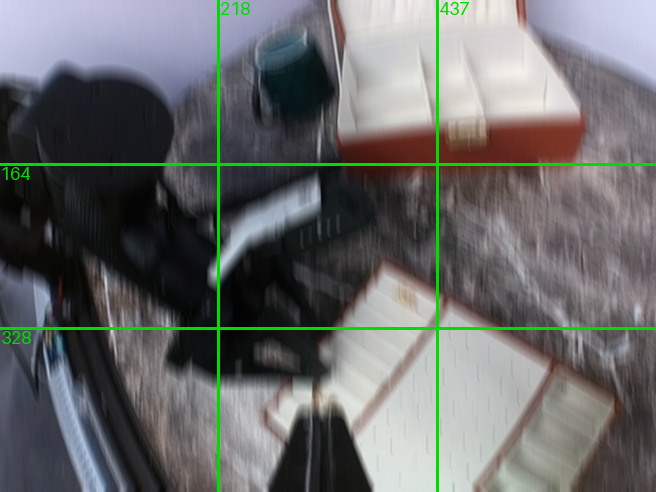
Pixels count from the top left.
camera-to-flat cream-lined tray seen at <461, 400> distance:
20.1 centimeters
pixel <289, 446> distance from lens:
7.3 centimeters
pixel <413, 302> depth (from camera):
24.6 centimeters
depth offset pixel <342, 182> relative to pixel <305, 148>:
-21.9 centimeters
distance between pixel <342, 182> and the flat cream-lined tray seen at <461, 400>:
15.7 centimeters
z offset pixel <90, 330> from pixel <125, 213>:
23.0 centimeters
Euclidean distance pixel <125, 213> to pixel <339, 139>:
20.9 centimeters
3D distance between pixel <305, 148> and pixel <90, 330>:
34.7 centimeters
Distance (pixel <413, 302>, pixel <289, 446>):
19.0 centimeters
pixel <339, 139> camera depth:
30.0 centimeters
